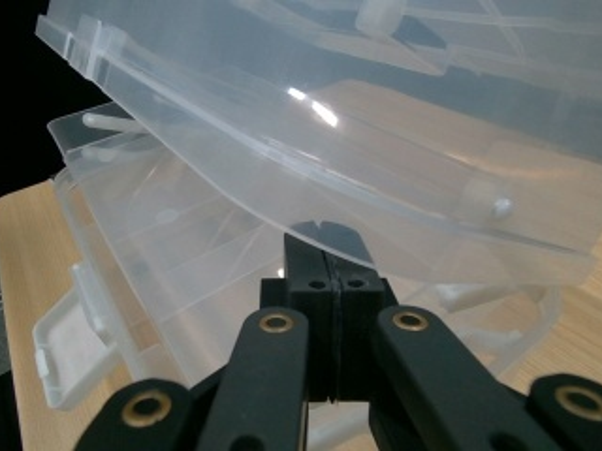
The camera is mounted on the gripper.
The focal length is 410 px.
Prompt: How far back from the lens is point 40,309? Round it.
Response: 0.34 m.

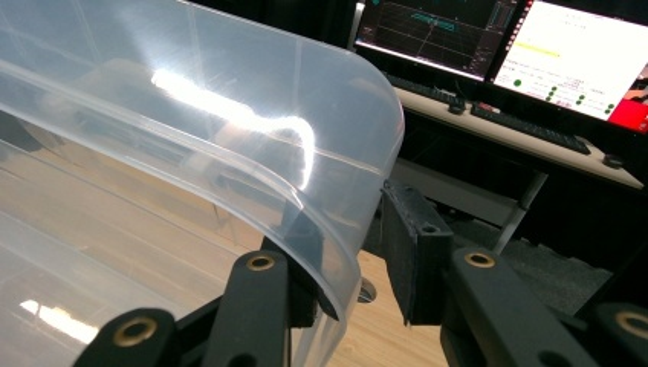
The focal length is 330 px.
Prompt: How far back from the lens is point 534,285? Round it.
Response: 1.72 m.

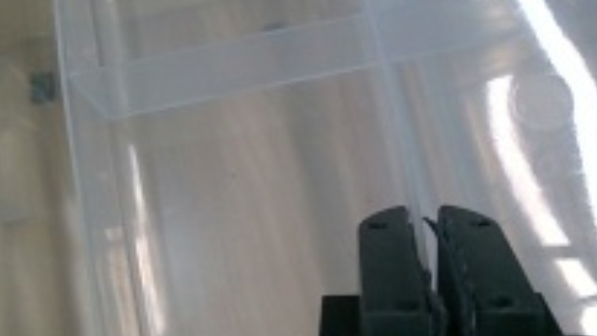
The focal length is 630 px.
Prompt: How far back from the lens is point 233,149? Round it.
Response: 0.31 m.

